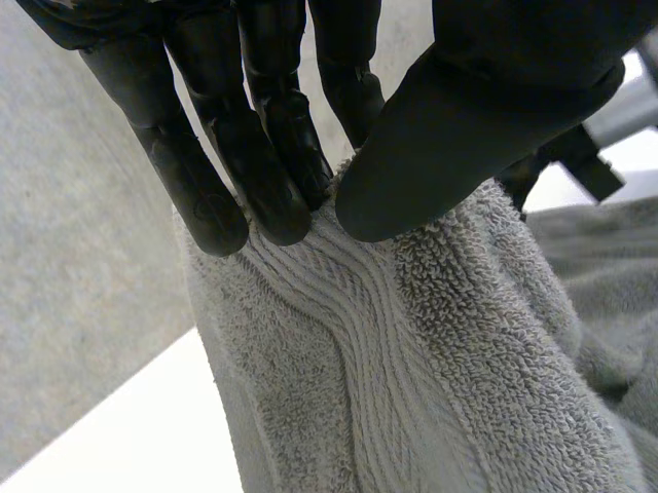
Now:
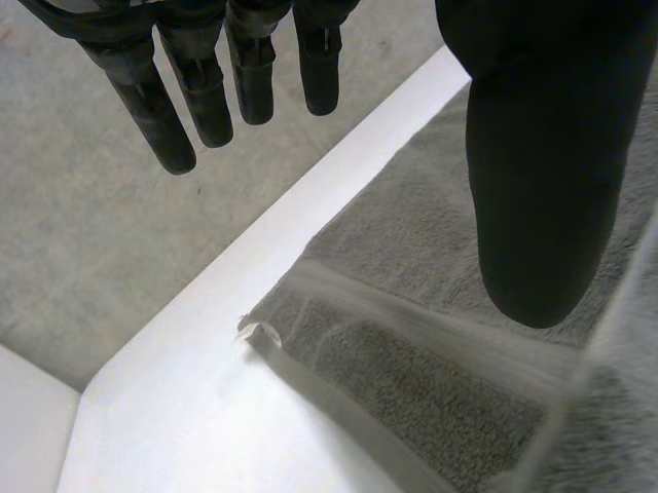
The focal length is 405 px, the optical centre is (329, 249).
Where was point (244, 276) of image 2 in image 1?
[118, 447]
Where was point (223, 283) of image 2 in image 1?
[94, 452]
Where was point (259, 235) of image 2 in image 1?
[143, 392]
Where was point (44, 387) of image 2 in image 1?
out of view
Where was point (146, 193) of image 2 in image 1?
[19, 343]
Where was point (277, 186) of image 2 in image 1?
[169, 333]
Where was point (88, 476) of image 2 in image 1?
out of view
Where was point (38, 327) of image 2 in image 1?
out of view
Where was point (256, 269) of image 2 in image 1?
[133, 441]
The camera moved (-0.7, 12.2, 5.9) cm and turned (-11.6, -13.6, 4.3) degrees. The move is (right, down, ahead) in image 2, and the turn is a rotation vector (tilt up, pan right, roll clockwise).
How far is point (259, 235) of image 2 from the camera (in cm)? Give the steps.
In image 1: (143, 392)
Lens distortion: small
With the camera's turn undone = (143, 392) rotated by (11.6, 13.6, -4.3) degrees = (263, 306)
Shift in y = 306 - 235 = 71 px
Pixels from centre = 306 - 249 = 57 px
Depth = (focal length × move down - pixels from centre × move ahead) / shift = (405 × 12.2 - 57 × 5.9) / 71 = (4941 - 336.3) / 71 = 4604.7 / 71 = 64.9 cm
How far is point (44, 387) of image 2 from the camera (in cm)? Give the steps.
In image 1: out of view, so can't triangulate
Depth by eye ≈ 57.3 cm
